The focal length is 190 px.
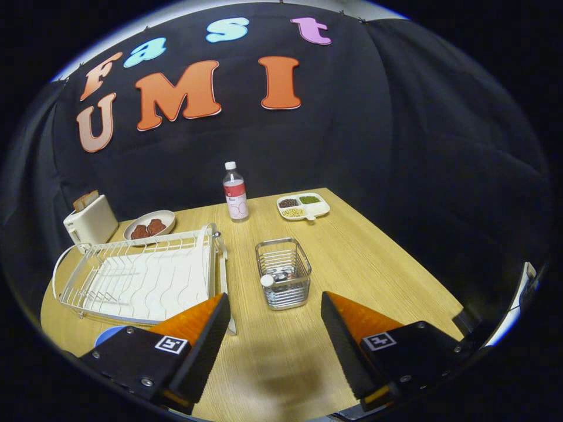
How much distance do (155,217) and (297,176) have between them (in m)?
0.588

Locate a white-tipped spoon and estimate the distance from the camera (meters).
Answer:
[267,281], 0.246 meters

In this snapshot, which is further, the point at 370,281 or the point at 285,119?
the point at 285,119

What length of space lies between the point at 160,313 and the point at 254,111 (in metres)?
0.748

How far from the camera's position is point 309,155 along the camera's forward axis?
29.61 inches

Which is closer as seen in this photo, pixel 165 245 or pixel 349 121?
pixel 165 245

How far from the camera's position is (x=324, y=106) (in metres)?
0.662

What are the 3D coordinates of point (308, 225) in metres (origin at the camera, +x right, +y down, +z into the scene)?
(0.075, 0.047, 0.522)

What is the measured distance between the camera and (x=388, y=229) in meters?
0.876

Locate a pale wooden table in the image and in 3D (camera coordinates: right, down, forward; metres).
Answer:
(361, 264), at (0.166, 0.123, 0.357)

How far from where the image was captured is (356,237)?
453 mm

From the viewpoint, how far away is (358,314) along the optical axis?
95mm

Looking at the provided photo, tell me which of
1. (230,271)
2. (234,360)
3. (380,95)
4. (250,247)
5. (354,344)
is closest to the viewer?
(354,344)

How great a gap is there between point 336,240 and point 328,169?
455 mm

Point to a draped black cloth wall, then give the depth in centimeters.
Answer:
(420, 135), 56.8 centimeters

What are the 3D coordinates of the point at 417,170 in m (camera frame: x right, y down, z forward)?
(0.573, -0.200, 0.644)

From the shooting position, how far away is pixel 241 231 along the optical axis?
1.683 feet

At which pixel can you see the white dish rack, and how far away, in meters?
[138,275], 0.324 meters

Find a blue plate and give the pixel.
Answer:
[106, 335]

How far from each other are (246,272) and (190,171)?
0.530 meters

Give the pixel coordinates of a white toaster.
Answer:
[90, 223]

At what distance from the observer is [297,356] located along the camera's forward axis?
183mm

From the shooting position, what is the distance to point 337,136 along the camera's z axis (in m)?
0.733
